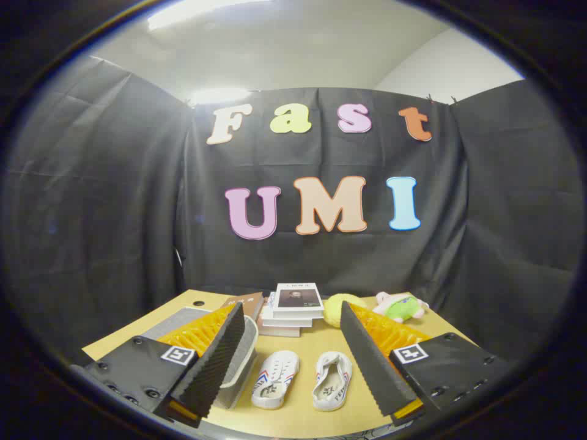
<question>what's the gap in depth from the brown book at (249, 302) to point (437, 256)
A rough figure will do. Say it as you would aloud.</question>
<answer>One hundred eighty-three millimetres</answer>
<question>how far away is the plush toy at (400, 305) from the camera in this shot
A rough figure will do. Say it as you would aloud.</question>
<answer>Five hundred thirty-nine millimetres</answer>
<question>What's the depth to point (456, 283)? A rough figure will do. Say it as you would aloud.</question>
<answer>Seven hundred ninety-one millimetres</answer>
<question>Taking 2000 millimetres as the threshold, is point (398, 270) beyond it from the camera? Return a boolean.</question>
<answer>False</answer>
<question>Estimate depth: point (247, 200). A rough figure will do. Say it as you would aloud.</question>
<answer>One thousand fifty-nine millimetres</answer>
<question>Quick sanity check: the tabletop at (306, 348) more than 190 millimetres out from the camera? Return a boolean.</question>
<answer>True</answer>
